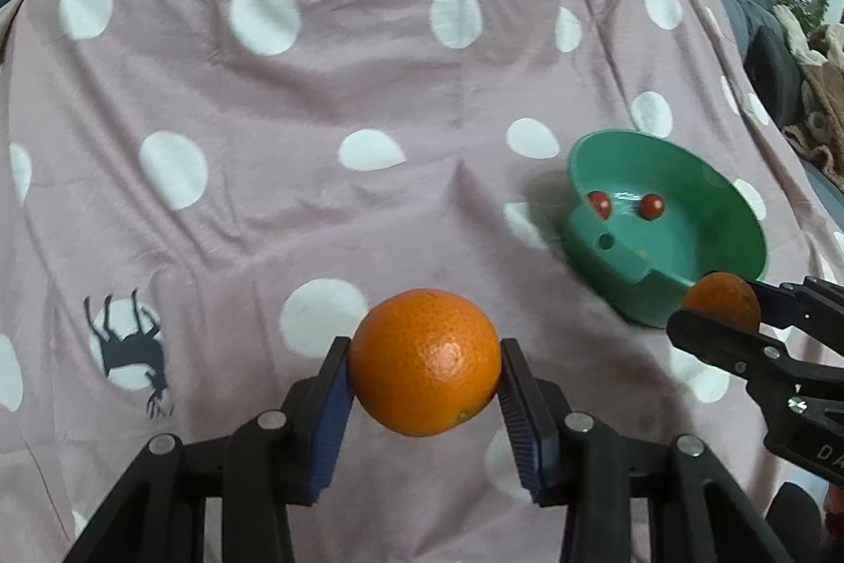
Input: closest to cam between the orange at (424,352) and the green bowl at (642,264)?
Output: orange
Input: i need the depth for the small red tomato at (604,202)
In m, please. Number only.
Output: 0.334
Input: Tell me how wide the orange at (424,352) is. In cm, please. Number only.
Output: 4.2
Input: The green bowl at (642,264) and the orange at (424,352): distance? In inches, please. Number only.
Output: 7.2
